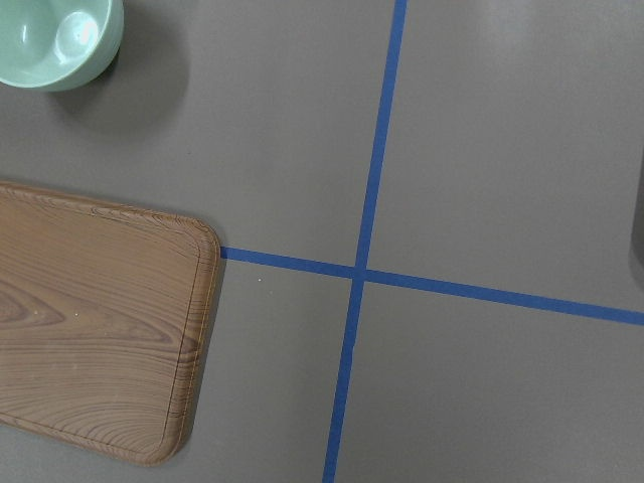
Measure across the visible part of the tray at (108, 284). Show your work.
Actual size: about 21.0 cm
Edges: (70, 442), (113, 204)
Size in pixels = sqrt((113 - 70)^2 + (442 - 204)^2) = 242 px
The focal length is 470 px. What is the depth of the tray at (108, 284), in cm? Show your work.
Distance from the camera = focal length * actual size / size in pixels = 470 * 21.0 / 242 = 40.8 cm
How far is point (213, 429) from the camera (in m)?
0.40
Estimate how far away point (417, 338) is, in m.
0.38
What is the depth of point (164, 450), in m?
0.39
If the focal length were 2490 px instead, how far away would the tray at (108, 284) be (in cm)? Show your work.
Distance from the camera = focal length * actual size / size in pixels = 2490 * 21.0 / 242 = 216.1 cm
